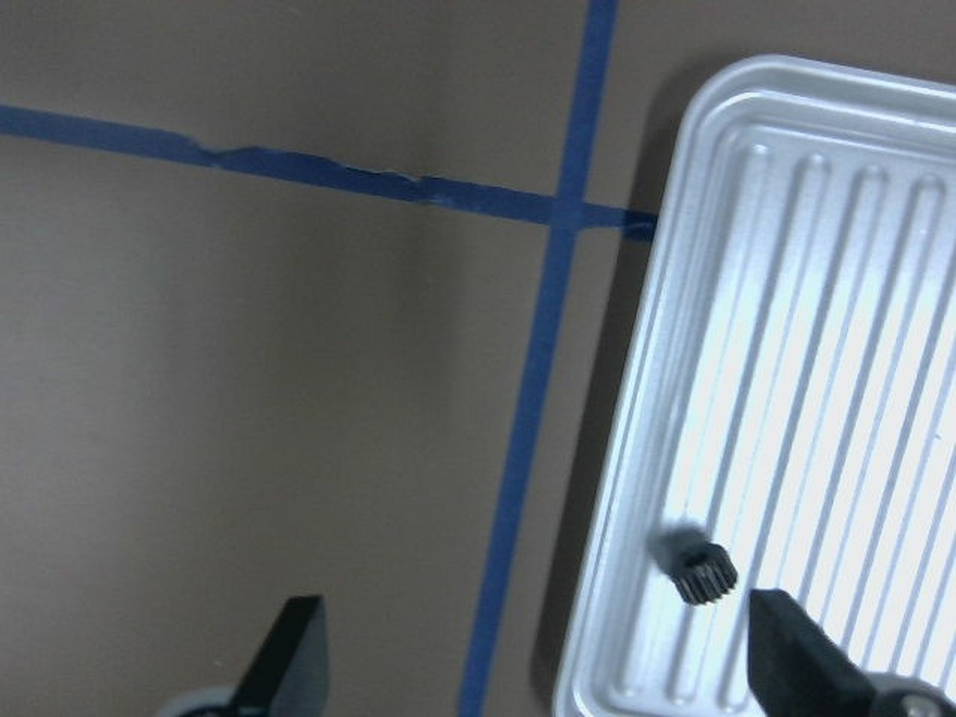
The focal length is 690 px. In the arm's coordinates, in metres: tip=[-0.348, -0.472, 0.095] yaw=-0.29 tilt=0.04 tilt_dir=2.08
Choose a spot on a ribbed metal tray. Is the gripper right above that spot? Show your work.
Ribbed metal tray: pixel (784, 424)
Where the gripper would land: (521, 493)
Gap right in the picture ≈ 0.094 m
Gap up in the picture ≈ 0.024 m
Picture right, in the arm's axes = (cos(yaw), sin(yaw)) = (cos(-0.29), sin(-0.29)) = (0.958, -0.286)
Picture up, in the arm's axes = (-sin(yaw), cos(yaw)) = (0.286, 0.958)
Move = gap right * picture right + gap up * picture up = 0.094 * (0.958, -0.286) + 0.024 * (0.286, 0.958) = (0.097, -0.004) m
New position = tip + move = (-0.348, -0.472) + (0.097, -0.004) = (-0.251, -0.476) m
Length of the move = sqrt(0.097^2 + (-0.004)^2) = 0.097 m
Lined up (within 0.02 m)? 0.097 >= 0.02, so no
